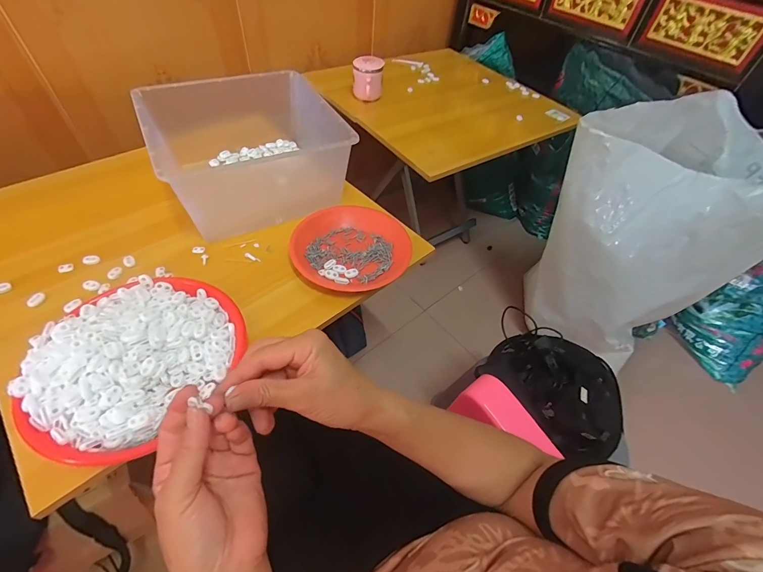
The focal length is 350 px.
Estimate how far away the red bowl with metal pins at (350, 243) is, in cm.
59.8
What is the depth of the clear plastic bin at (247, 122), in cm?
64.7
